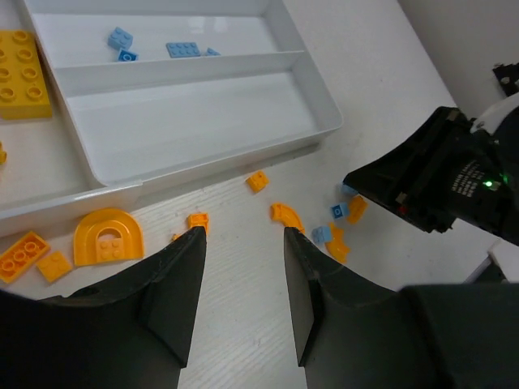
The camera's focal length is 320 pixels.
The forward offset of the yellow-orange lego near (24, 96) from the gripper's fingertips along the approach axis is 4.6 in.
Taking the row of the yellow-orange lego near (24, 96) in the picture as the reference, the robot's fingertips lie below it.
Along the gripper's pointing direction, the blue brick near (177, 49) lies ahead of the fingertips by 9.3 in.
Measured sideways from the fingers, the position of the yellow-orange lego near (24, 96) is 6.4 in left.
